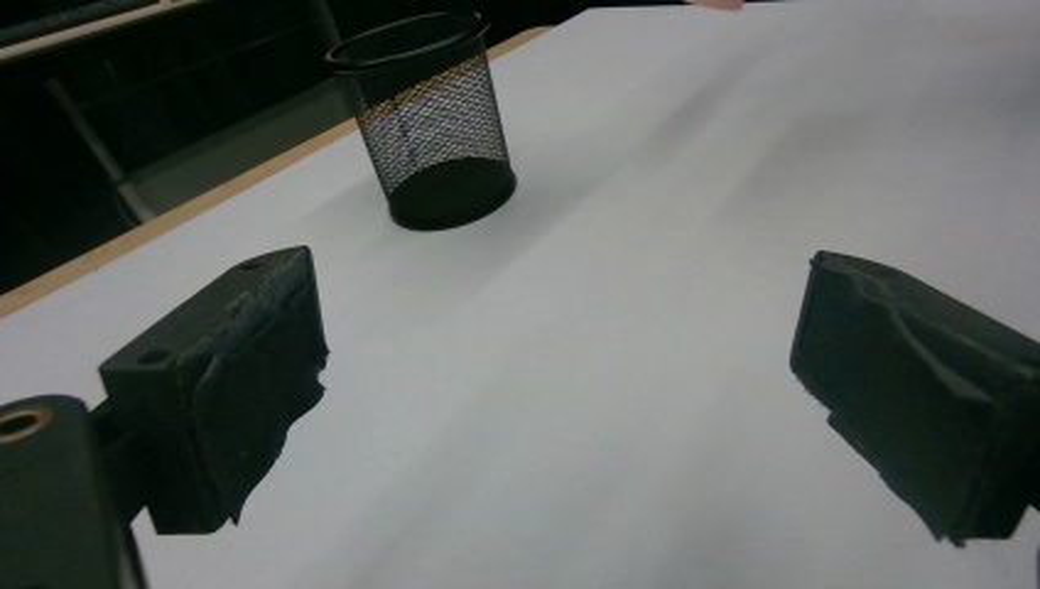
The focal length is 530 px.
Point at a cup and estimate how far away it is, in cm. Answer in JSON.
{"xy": [410, 67], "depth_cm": 25.8}
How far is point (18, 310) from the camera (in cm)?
33.8
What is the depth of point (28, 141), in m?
1.262
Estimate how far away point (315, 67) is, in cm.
175.9
